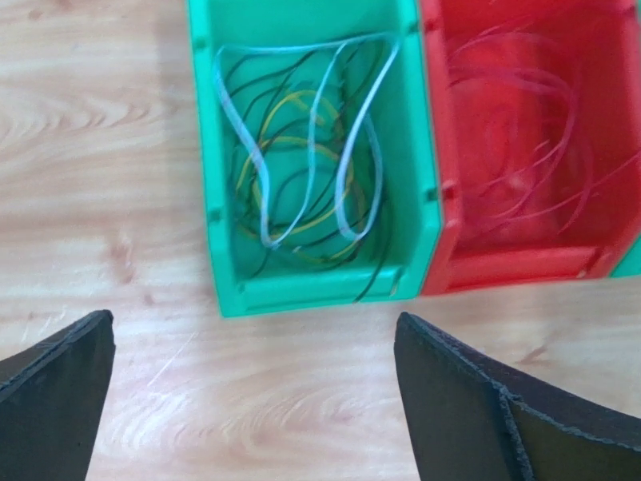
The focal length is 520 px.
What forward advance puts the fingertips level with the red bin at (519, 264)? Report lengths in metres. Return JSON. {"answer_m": 0.118}
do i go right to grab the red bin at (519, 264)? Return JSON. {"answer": true}
